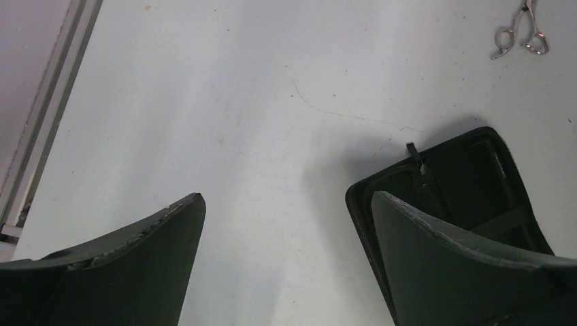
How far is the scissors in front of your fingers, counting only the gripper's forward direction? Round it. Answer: 11 inches.
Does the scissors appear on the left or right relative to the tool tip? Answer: Right.
